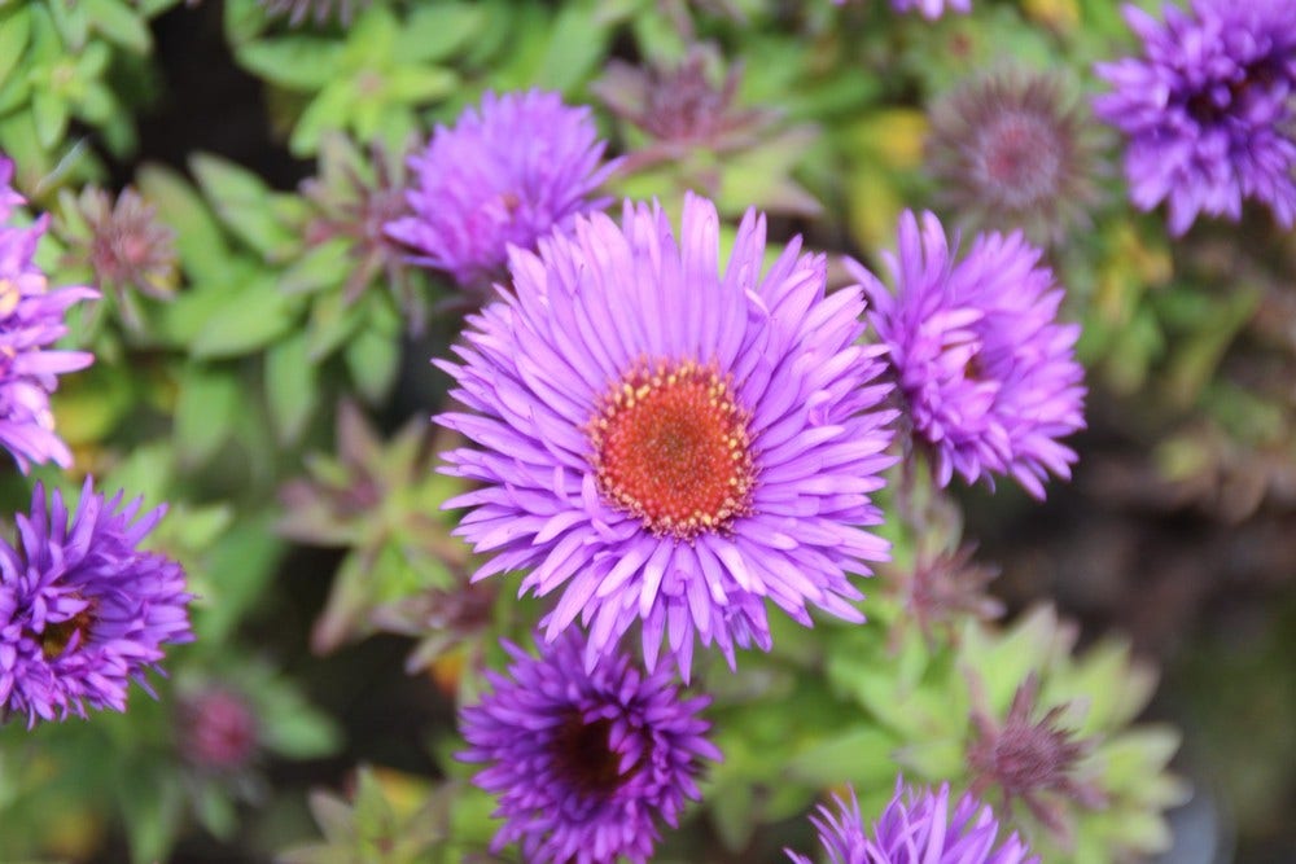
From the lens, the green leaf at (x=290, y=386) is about 7.5 inches away.
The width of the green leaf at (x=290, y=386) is 0.2 inches.
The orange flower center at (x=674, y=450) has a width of 0.6 inches.
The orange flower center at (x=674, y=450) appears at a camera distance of 6.5 inches.
